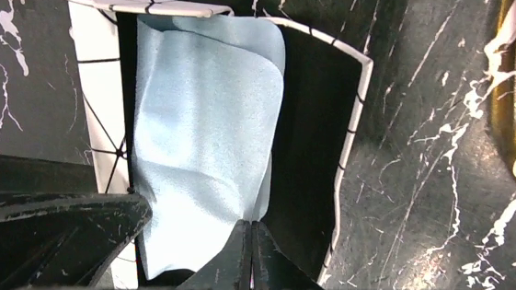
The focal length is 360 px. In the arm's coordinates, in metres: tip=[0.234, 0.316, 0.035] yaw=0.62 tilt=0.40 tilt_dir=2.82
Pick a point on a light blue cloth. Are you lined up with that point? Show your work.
Light blue cloth: pixel (210, 82)
Where the gripper would land: (256, 216)
Offset right in the picture ≈ -0.017 m
Offset up in the picture ≈ 0.057 m
Picture right, in the arm's axes = (cos(yaw), sin(yaw)) = (cos(0.62), sin(0.62)) = (0.814, 0.581)
Picture up, in the arm's axes = (-sin(yaw), cos(yaw)) = (-0.581, 0.814)
Move = offset right × picture right + offset up × picture up = -0.017 × (0.814, 0.581) + 0.057 × (-0.581, 0.814) = (-0.047, 0.037) m
New position = tip + move = (0.234, 0.316) + (-0.047, 0.037) = (0.187, 0.353) m
Distance to move = √((-0.047)² + 0.037²) = 0.060 m
Lined up (within 0.02 m)? 0.060 ≥ 0.02, so no
